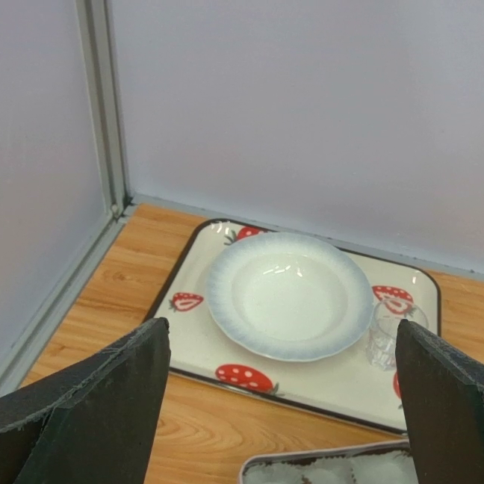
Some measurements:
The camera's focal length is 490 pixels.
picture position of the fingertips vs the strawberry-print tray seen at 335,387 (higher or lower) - Higher
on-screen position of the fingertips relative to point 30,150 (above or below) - Below
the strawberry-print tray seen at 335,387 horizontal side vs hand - Right
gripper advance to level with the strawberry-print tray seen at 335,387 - 177 mm
